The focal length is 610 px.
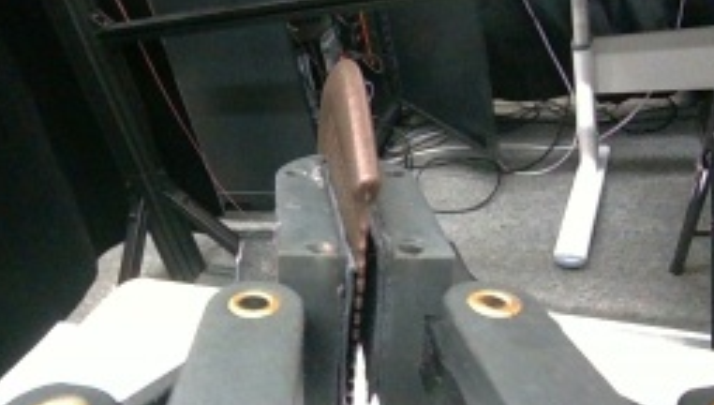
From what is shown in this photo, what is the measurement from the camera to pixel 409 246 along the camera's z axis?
0.082m

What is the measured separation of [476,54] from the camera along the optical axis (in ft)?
5.362

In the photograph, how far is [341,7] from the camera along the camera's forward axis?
1.058 metres

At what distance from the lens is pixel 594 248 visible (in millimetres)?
1499

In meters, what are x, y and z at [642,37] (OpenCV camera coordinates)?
(0.668, -0.391, 1.501)

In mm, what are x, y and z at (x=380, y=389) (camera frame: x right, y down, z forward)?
(3, 25, 85)

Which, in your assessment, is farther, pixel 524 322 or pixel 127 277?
pixel 127 277

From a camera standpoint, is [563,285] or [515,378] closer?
[515,378]

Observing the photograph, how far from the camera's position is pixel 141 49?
1415 millimetres

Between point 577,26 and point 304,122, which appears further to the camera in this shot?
point 304,122

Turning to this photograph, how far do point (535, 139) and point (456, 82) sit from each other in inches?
14.27

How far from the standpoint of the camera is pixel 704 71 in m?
1.477

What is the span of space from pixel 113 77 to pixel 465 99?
962 millimetres

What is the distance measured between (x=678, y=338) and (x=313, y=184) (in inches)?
51.57

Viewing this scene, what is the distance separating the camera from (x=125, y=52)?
1400mm

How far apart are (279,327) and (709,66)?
5.386ft

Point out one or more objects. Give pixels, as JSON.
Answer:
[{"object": "thin brown stick", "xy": [347, 153]}]

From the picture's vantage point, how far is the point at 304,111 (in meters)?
1.623
